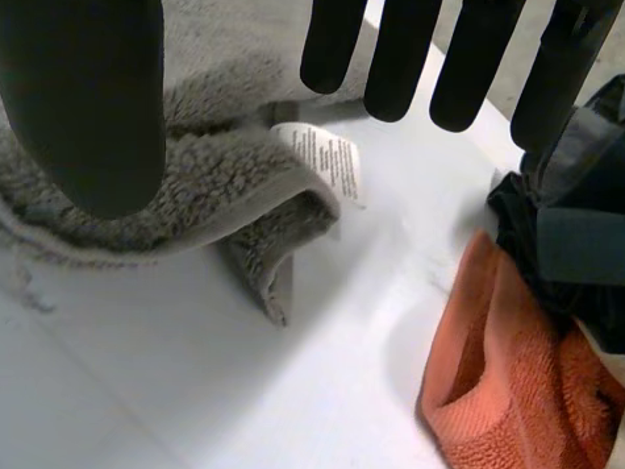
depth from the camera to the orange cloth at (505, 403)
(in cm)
19.0 centimetres
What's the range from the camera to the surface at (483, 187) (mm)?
373 millimetres
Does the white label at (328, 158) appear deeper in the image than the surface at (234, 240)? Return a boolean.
True
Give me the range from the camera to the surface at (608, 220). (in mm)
185 millimetres
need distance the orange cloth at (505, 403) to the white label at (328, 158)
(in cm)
12.0 centimetres
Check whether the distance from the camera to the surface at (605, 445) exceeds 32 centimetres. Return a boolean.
False
